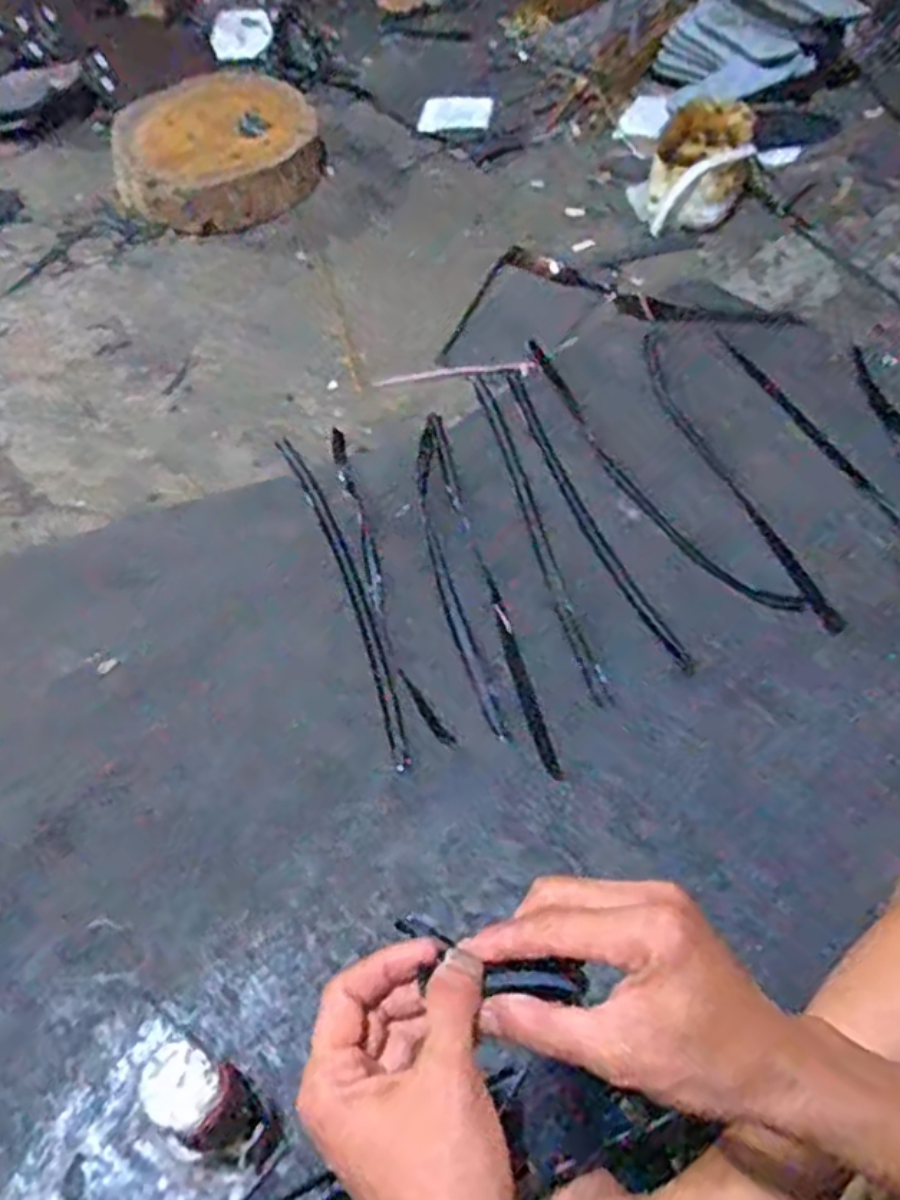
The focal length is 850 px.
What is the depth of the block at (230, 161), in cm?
138.6
